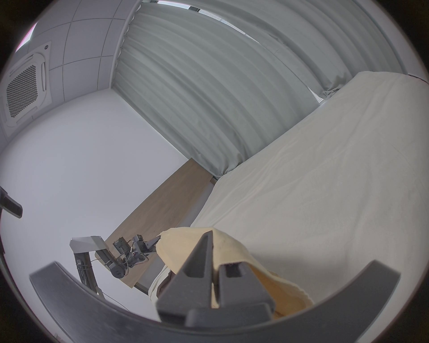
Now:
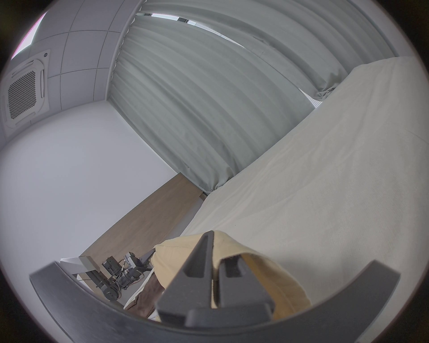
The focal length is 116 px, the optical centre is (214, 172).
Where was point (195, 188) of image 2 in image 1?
[206, 173]
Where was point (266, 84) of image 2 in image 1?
[278, 80]
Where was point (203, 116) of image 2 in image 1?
[217, 105]
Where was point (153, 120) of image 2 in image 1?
[164, 107]
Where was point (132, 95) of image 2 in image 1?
[140, 82]
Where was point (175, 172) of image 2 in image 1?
[187, 158]
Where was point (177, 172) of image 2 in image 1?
[188, 158]
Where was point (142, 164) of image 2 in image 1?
[155, 150]
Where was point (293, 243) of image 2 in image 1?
[305, 206]
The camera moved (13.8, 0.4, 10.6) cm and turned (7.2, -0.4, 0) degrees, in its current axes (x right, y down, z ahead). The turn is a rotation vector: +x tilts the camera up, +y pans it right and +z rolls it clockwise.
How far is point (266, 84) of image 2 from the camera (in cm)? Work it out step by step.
In image 1: (278, 80)
Lens distortion: too large to triangulate
Depth ≈ 68.9 cm
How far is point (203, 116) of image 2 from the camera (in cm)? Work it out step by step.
In image 1: (217, 105)
Lens distortion: too large to triangulate
Depth ≈ 101.1 cm
